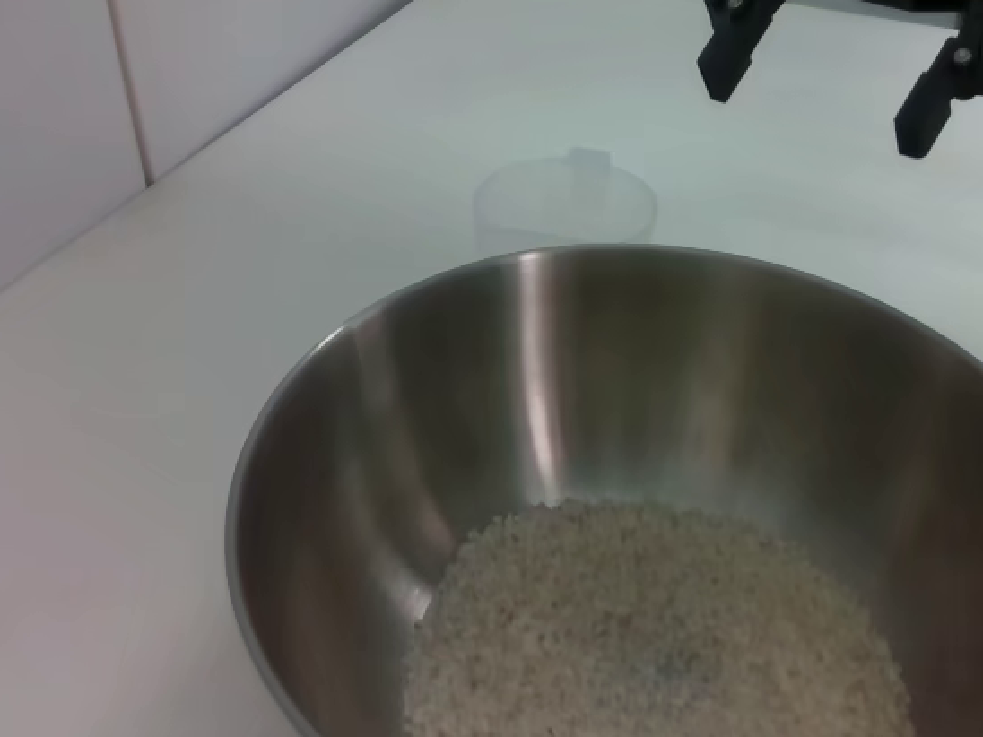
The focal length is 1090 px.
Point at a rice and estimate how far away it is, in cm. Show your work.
Pixel: (657, 635)
Edges: (424, 621), (870, 621)
Apparent size = 870 - 424 = 446 px
Physical size ≈ 14.1 cm
Distance = focal length * physical size / apparent size = 1090 * 14.1 / 446 = 34.5 cm
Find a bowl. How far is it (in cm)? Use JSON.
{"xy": [546, 363], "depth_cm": 38.5}
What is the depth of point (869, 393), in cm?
35.2
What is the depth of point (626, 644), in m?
0.35
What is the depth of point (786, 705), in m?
0.33
